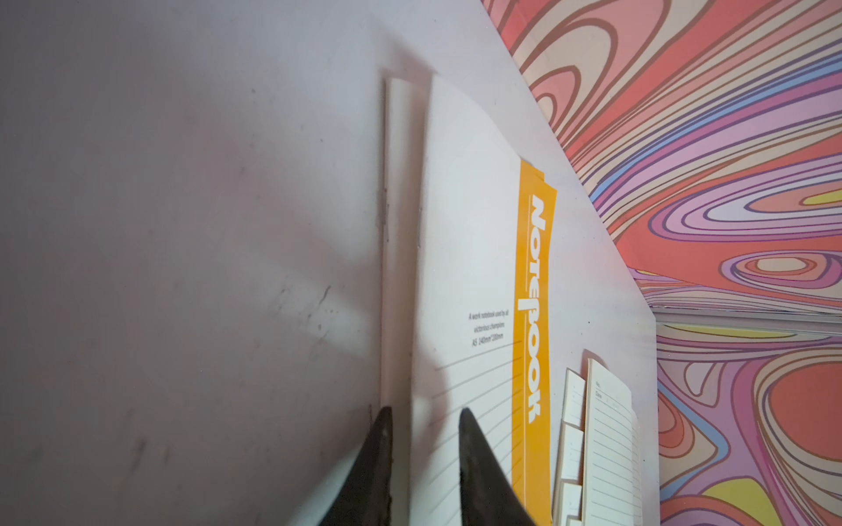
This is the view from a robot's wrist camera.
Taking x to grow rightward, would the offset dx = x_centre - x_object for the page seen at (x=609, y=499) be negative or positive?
negative

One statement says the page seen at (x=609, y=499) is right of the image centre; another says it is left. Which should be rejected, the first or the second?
the second

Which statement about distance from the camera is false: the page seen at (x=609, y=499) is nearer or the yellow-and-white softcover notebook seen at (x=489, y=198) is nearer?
the page is nearer

